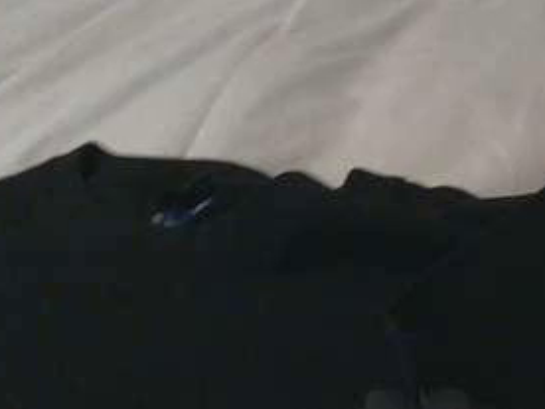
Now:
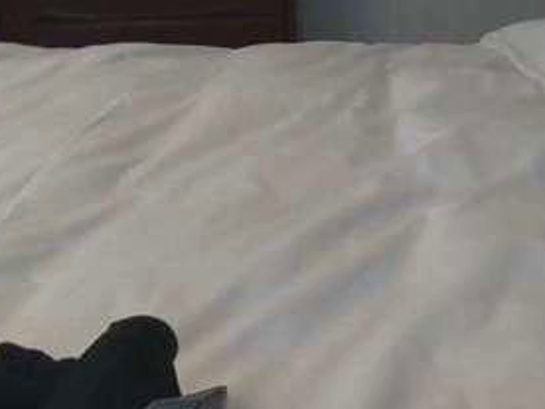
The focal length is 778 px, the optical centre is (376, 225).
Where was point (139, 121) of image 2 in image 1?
out of view
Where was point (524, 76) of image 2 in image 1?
out of view
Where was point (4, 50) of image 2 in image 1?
out of view
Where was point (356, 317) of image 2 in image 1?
out of view
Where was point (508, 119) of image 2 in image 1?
out of view
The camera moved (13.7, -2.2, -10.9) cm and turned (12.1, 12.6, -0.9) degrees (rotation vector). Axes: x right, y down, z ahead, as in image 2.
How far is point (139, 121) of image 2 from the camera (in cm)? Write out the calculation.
Same point in image 1: out of view, so can't triangulate
Depth: about 96.1 cm
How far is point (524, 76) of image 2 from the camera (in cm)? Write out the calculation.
Same point in image 1: out of view, so can't triangulate
Depth: about 114.1 cm
